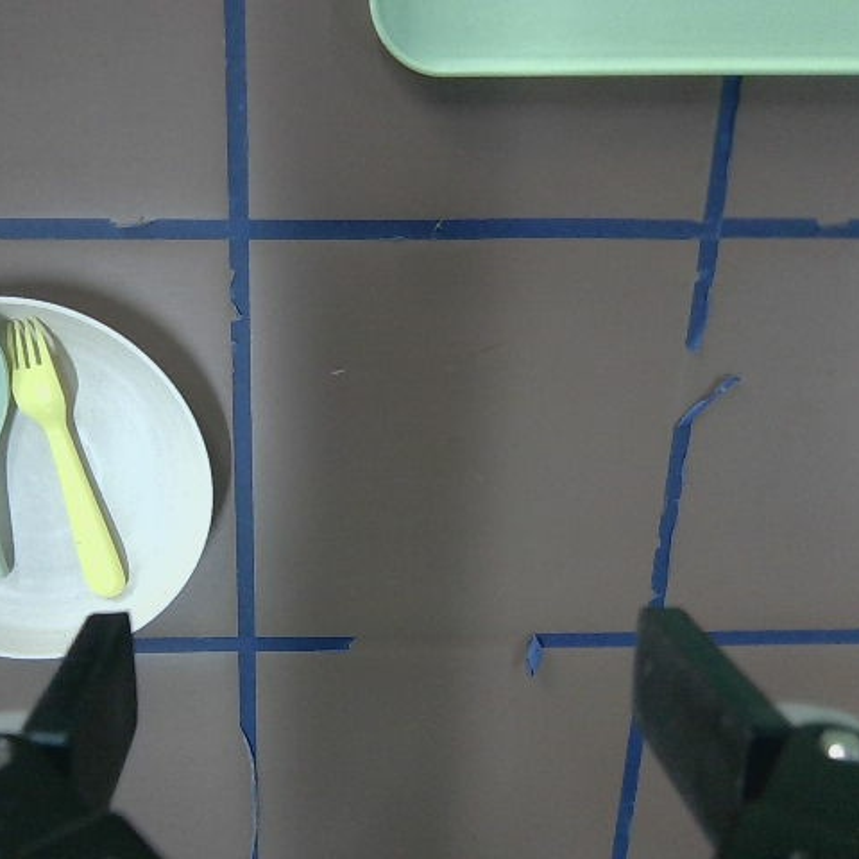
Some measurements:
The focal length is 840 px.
Query: I want to know the distance between the gripper fingertips and the fork at (34, 383).
(1) 19.5 cm (2) 30.6 cm
Result: 2
